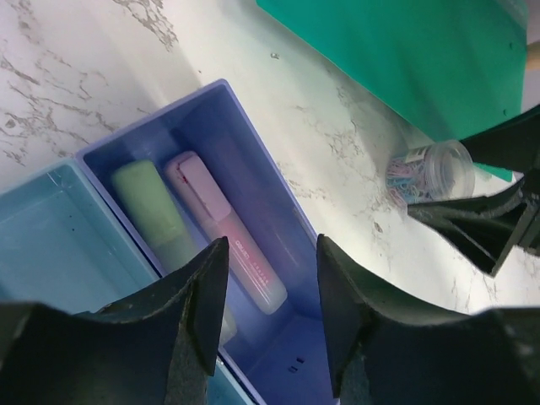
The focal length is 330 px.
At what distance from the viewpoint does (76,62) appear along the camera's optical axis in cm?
18.3

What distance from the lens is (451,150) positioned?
0.933ft

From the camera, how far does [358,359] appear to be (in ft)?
0.247

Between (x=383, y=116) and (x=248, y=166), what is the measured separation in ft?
0.643

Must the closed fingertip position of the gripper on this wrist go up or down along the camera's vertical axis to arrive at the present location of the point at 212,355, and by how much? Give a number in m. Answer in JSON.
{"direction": "down", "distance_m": 0.032}

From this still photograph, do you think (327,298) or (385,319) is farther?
(327,298)

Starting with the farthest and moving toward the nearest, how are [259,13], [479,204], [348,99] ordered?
[348,99]
[259,13]
[479,204]

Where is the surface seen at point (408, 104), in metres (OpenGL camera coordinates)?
(0.115, 0.086, -0.283)

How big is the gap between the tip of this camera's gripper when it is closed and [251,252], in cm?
6.6

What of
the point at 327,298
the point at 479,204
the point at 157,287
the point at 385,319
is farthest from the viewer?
the point at 479,204

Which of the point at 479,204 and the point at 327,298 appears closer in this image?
the point at 327,298

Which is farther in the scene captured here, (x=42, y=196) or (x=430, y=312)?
(x=42, y=196)

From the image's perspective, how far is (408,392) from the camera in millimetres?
55

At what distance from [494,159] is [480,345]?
30.4 centimetres

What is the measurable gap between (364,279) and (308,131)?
19.1 centimetres

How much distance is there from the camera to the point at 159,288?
88mm

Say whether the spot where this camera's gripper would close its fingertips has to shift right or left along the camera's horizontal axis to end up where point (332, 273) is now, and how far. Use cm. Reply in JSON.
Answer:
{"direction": "right", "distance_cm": 2.0}

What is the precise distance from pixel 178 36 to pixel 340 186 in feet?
0.546

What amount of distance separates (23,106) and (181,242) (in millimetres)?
107

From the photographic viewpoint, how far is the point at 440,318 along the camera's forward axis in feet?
0.197

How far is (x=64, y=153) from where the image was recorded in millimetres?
177

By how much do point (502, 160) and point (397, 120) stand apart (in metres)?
0.099

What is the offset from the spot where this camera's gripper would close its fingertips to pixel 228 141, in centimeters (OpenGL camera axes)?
(-2.3, 5.2, -2.7)

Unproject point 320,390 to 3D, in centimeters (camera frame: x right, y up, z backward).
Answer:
(2.4, -10.1, -17.7)

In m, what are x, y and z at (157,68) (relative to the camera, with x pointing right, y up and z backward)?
(-0.074, 0.085, -0.207)

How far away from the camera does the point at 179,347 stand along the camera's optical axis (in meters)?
0.073

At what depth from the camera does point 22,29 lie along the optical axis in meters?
0.171
